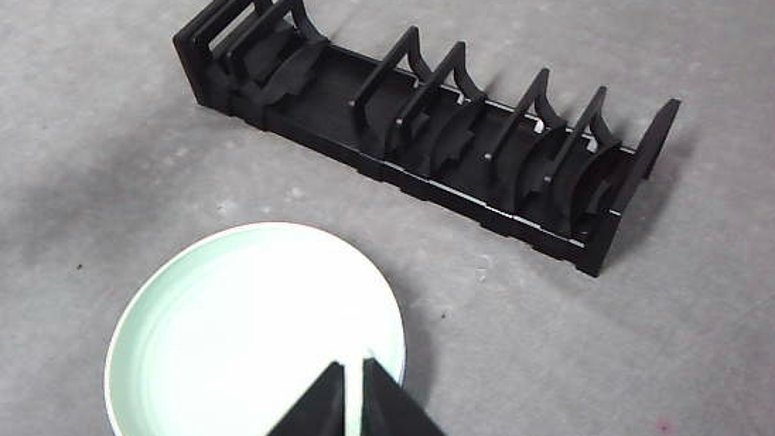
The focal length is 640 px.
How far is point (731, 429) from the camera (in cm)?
40.3
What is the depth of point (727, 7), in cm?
61.9
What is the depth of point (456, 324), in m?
0.46
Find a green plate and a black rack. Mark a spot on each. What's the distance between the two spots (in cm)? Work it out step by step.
Green plate: at (231, 330), depth ≈ 47.0 cm
Black rack: at (545, 181), depth ≈ 44.1 cm
Offset in the image plane ≈ 24.7 cm
Depth offset = 47.0 - 44.1 = 2.9 cm
Straight-line distance = √(offset in the image plane² + depth offset²) = √(24.7² + 2.9²) = 24.9 cm
